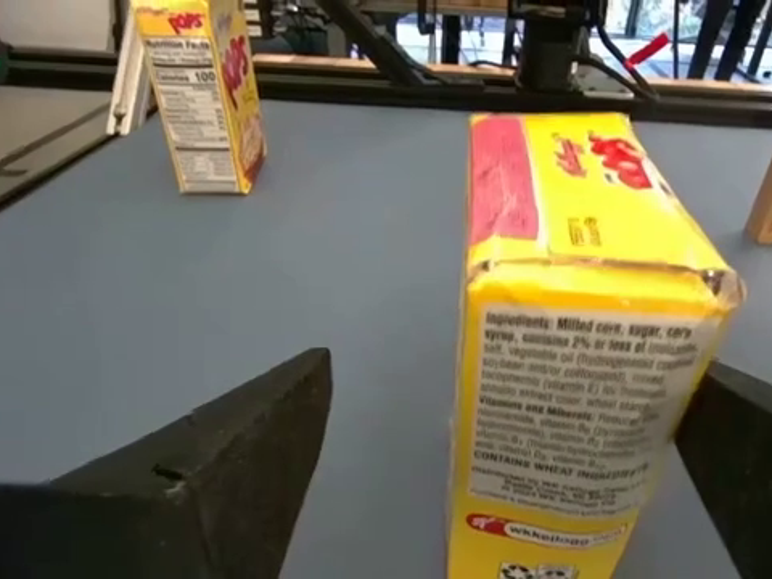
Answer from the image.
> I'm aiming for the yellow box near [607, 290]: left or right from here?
right
